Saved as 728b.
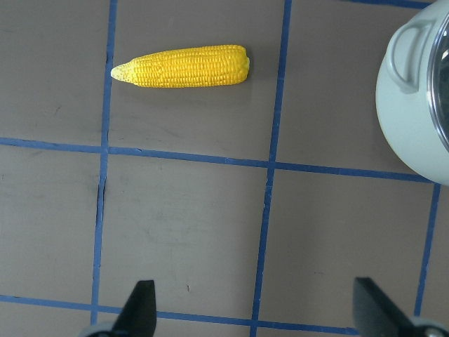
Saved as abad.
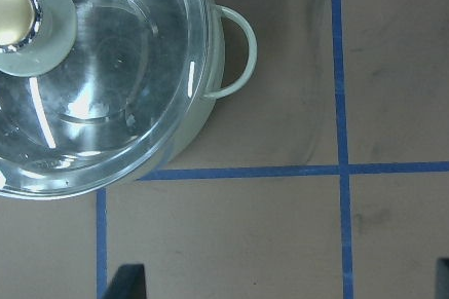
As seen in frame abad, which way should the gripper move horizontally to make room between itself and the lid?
Right.

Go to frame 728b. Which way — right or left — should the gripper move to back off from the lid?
Left.

